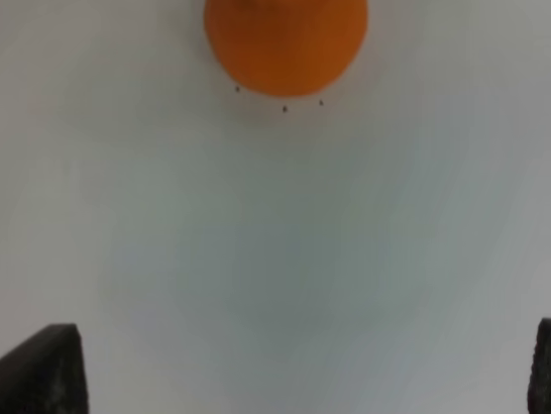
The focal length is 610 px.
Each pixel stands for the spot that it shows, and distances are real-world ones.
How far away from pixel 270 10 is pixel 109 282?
0.17 meters

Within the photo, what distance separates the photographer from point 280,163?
34.7 cm

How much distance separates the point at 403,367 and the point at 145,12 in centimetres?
24.7

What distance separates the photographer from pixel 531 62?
14.12 inches

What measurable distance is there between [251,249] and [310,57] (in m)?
0.11

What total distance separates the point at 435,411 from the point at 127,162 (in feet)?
0.71

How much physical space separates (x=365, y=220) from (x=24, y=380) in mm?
266

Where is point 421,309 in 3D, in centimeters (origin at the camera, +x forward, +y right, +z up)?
(33.7, 8.0, -5.6)

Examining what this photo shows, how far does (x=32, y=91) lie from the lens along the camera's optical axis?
0.35m

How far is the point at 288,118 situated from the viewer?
0.35 metres

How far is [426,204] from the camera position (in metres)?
0.34

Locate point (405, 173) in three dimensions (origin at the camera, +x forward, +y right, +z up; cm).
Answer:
(34.7, 7.4, 1.9)

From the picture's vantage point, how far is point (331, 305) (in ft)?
1.10

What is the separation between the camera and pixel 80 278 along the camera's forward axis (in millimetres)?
336

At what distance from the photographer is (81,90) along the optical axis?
35.2cm

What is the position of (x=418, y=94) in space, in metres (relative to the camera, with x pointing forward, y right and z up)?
(0.355, 0.082, 0.065)

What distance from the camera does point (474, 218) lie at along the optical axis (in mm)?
344

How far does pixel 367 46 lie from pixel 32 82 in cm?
19.2
